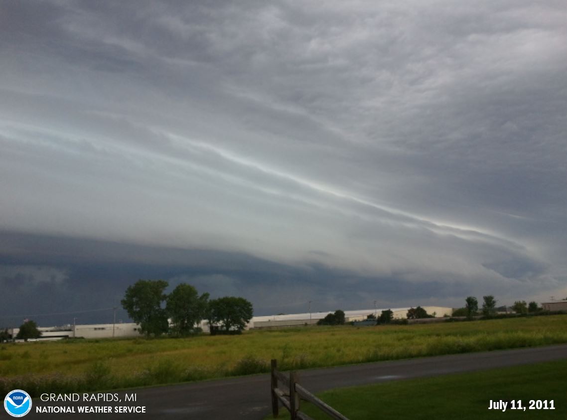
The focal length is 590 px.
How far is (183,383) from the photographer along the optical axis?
24359 millimetres

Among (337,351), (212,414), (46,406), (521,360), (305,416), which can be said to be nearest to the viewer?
(305,416)

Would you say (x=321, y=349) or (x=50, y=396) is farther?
(x=321, y=349)

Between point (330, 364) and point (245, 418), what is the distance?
52.6 ft

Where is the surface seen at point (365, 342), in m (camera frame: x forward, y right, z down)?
(53.16, 7.37, 11.84)

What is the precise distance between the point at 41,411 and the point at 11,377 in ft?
32.6

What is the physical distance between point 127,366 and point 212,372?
32.9 ft

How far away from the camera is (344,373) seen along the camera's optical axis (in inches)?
969

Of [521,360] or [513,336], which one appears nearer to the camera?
[521,360]

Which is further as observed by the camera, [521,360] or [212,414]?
[521,360]

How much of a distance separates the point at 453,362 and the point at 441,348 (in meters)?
8.56

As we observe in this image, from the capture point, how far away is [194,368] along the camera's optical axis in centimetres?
2673

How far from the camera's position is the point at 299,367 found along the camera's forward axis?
29156 mm

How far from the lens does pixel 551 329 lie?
188ft

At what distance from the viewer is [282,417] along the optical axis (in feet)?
46.7

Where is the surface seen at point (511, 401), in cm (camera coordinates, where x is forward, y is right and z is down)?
(1330, 511, 429)

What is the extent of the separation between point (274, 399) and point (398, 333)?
66966mm

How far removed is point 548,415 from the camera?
1165 cm

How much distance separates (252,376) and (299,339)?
143ft

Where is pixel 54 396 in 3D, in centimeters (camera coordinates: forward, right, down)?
(2122, -817, 665)

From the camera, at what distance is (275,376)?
14516 mm

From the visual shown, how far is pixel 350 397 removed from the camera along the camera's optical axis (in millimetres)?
16109

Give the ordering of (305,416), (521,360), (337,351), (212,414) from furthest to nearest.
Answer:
1. (337,351)
2. (521,360)
3. (212,414)
4. (305,416)
